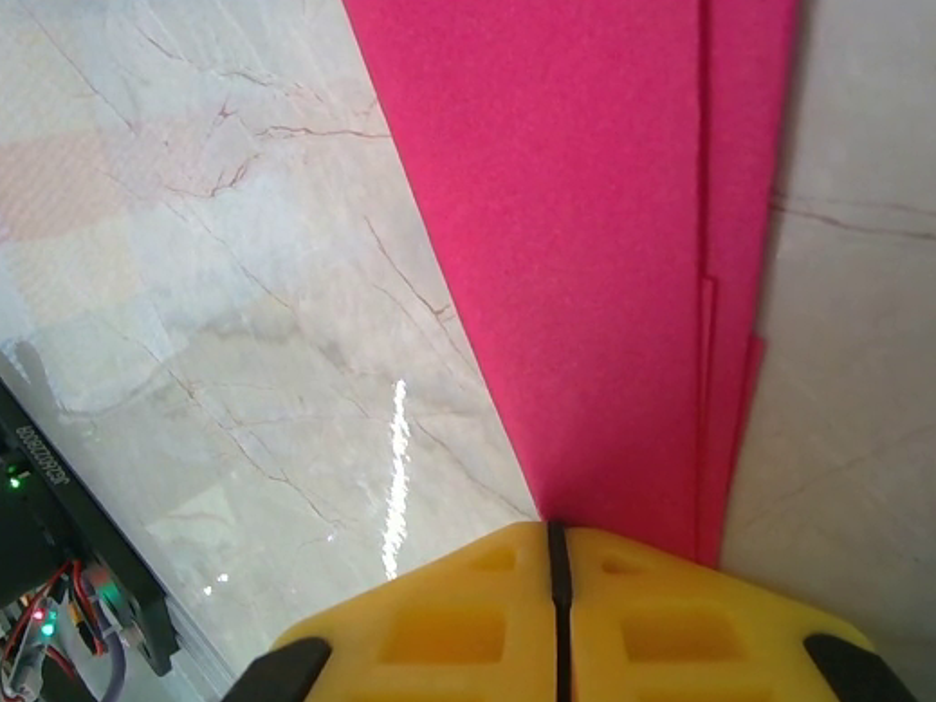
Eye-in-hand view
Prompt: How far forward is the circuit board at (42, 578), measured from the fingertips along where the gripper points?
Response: ~16.8 centimeters.

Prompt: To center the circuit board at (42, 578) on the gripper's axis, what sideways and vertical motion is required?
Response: 24.3 centimeters left and 19.3 centimeters down.

